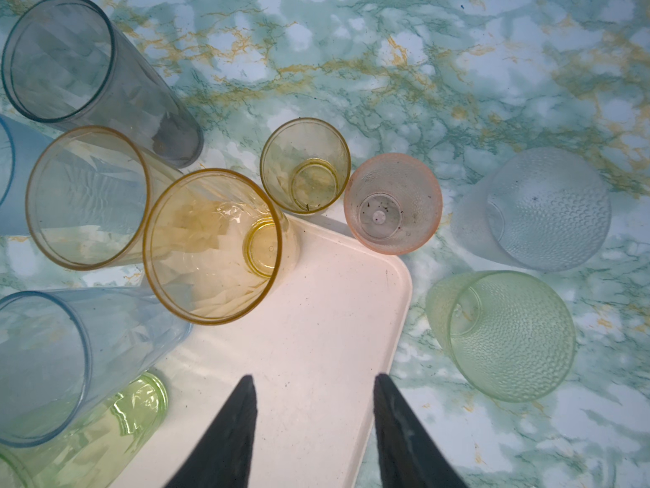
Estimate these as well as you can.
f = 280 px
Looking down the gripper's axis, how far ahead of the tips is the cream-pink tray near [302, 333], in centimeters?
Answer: Estimated 15.0 cm.
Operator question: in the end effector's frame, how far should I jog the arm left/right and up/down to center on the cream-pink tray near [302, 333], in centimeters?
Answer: Aligning the claw with the cream-pink tray near [302, 333] in gripper coordinates takes 0.9 cm left and 13.1 cm down.
